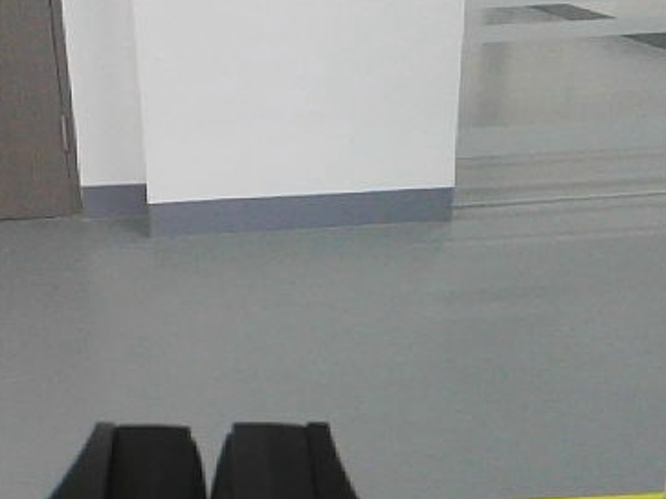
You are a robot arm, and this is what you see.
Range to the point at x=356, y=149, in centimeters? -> 275.6 centimeters
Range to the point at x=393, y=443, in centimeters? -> 172.6 centimeters
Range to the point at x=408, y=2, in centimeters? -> 262.8 centimeters
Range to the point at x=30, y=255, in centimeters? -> 258.9 centimeters
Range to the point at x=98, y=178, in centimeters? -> 288.9 centimeters
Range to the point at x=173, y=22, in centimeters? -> 253.1 centimeters
